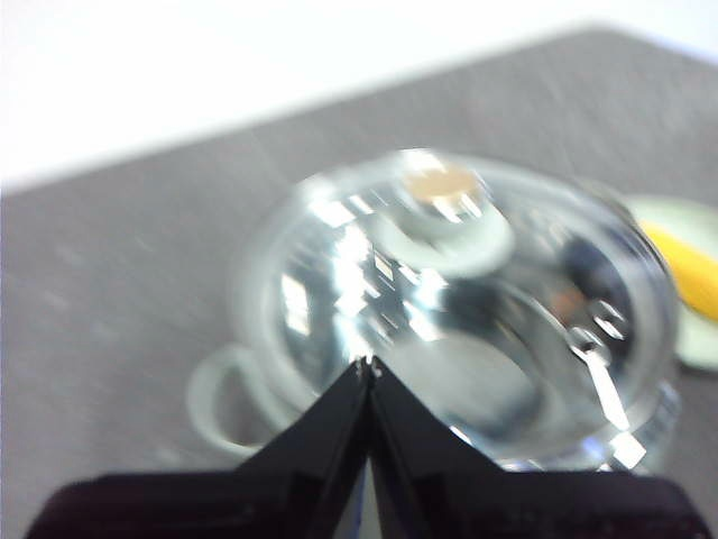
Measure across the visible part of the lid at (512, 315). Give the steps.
Actual size ~ 24.3 cm
Edge pixels: (252, 243), (670, 359)
Size in the image = sqrt((670 - 252)**2 + (359 - 243)**2) = 434 px
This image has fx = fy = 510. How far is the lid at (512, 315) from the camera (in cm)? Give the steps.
Distance from the camera = focal length * actual size / size in the image = 510 * 24.3 / 434 = 28.6 cm
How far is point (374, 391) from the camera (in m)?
0.11
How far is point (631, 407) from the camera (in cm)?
23.0
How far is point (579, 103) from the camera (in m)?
0.72
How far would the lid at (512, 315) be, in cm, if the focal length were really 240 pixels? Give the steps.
Distance from the camera = focal length * actual size / size in the image = 240 * 24.3 / 434 = 13.4 cm
